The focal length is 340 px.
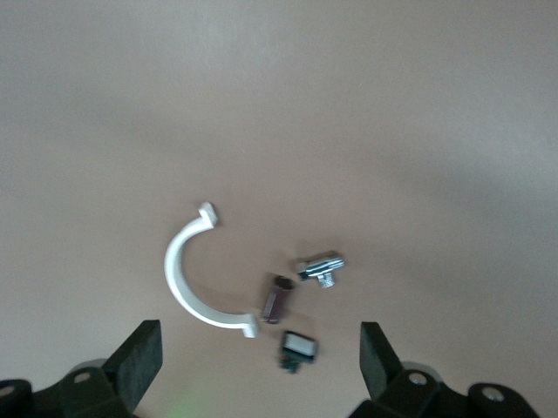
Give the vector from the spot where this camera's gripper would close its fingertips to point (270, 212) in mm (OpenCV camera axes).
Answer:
(-4, -63, 268)

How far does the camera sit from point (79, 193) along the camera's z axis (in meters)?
0.462

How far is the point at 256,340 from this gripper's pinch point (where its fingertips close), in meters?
0.363

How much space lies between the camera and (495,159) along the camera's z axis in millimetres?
378

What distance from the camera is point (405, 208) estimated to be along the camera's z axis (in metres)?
0.409

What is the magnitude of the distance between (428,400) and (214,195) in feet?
1.219

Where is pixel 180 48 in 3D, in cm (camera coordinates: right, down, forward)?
(-11.6, -18.8, 38.3)

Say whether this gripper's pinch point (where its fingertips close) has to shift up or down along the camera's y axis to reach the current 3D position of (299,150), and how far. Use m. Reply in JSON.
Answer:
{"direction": "up", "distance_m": 0.137}

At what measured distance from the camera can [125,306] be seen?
1.690 ft

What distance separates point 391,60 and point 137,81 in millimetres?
293

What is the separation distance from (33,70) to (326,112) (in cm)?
36.4

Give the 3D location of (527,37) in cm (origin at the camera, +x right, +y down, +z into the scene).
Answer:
(24.6, -17.6, 33.6)

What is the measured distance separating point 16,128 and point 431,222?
0.548 m

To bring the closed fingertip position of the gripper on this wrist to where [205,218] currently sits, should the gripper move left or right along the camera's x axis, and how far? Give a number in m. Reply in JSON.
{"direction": "left", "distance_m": 0.087}

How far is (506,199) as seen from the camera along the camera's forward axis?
0.390 metres

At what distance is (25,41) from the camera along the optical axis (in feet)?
1.323

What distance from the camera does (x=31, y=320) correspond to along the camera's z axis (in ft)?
1.807

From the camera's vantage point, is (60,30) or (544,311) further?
(544,311)

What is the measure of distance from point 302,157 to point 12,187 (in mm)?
412

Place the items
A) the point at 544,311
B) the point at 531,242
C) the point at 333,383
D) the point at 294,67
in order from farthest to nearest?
the point at 333,383 > the point at 544,311 > the point at 531,242 > the point at 294,67

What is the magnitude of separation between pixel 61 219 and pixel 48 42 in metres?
0.230

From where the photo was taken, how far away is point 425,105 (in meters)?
0.368

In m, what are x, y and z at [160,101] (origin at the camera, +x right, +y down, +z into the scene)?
(-0.146, -0.134, 0.405)

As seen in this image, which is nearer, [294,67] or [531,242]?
[294,67]

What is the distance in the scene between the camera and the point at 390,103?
0.372 m

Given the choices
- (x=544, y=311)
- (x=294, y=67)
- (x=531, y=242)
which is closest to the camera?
(x=294, y=67)

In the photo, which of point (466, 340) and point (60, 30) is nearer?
point (60, 30)
